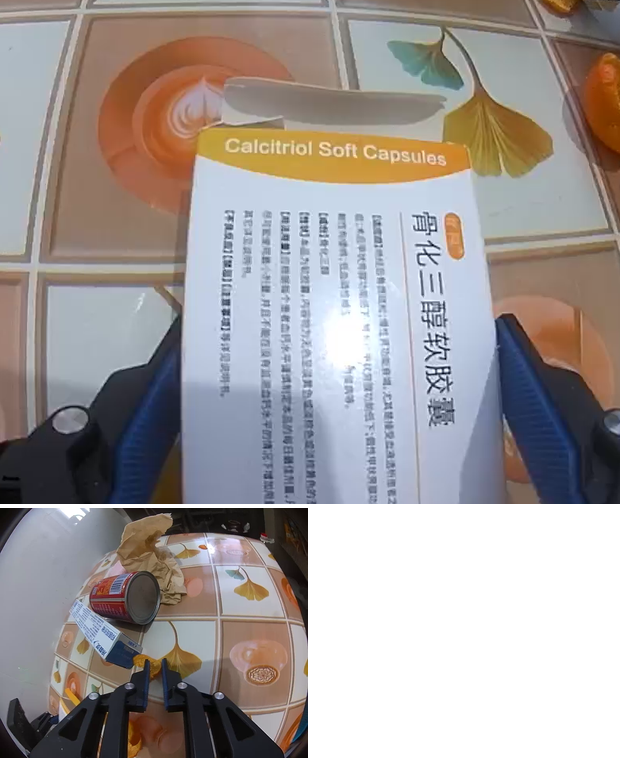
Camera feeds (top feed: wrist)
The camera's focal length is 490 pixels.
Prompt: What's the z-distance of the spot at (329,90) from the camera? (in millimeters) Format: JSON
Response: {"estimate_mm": 150}

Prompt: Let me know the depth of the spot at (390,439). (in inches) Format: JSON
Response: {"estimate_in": 3.4}

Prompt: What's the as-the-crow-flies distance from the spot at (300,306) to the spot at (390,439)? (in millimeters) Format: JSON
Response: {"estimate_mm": 31}

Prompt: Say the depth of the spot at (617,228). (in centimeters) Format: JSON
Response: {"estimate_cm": 15.3}

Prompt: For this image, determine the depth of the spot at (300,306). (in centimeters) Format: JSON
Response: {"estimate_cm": 9.4}

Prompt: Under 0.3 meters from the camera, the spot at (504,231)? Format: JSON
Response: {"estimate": true}

